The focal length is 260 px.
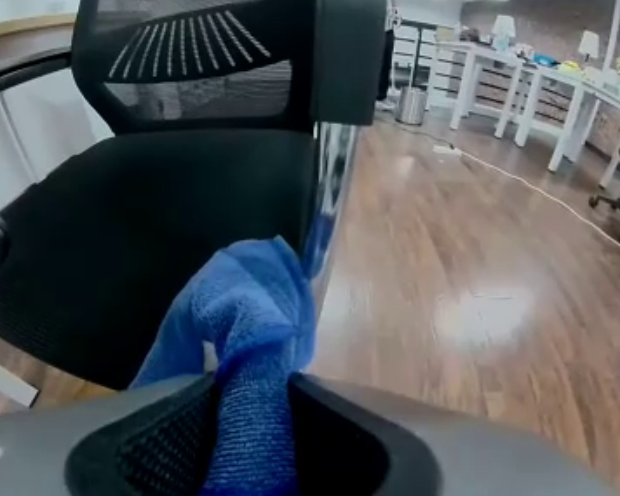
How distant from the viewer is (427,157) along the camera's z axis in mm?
1632

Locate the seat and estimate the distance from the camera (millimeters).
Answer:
(162, 241), 235 millimeters

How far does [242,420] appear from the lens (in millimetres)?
76

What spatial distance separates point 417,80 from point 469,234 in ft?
8.613

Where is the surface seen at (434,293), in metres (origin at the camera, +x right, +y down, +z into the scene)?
(0.388, 0.138, 0.799)

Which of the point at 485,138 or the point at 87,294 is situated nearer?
the point at 87,294

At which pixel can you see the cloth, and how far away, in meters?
(248, 378), 0.086 meters

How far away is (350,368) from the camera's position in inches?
23.82

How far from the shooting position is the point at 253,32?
1.071 feet

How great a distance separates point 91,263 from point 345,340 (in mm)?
593

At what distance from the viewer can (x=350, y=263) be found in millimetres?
873

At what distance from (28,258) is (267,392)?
324 millimetres

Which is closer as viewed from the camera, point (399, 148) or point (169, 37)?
point (169, 37)

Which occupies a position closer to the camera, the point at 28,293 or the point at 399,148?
the point at 28,293

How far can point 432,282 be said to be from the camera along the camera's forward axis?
0.832 meters

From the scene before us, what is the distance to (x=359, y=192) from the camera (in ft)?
4.057

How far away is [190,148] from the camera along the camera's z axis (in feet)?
1.282

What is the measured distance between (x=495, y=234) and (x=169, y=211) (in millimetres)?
1252

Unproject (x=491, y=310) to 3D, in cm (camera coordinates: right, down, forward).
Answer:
(57.2, 19.2, 76.0)
